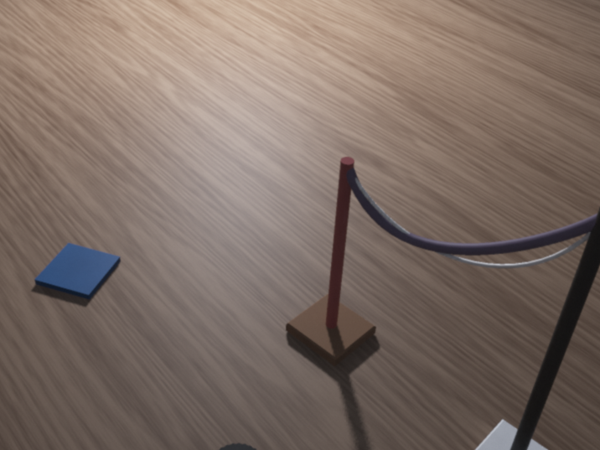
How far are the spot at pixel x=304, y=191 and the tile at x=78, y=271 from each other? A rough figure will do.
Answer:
around 36 centimetres
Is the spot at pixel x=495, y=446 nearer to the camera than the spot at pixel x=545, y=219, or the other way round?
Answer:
the spot at pixel x=495, y=446
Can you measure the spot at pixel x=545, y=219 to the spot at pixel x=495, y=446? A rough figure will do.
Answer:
around 44 centimetres
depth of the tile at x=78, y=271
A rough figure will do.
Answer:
around 97 centimetres
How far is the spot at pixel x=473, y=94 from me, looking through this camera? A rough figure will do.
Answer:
around 141 centimetres
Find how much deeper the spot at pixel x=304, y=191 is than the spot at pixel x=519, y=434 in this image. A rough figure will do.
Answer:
around 40 centimetres
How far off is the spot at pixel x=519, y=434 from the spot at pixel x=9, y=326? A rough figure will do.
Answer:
around 60 centimetres
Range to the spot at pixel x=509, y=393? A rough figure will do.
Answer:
around 85 centimetres
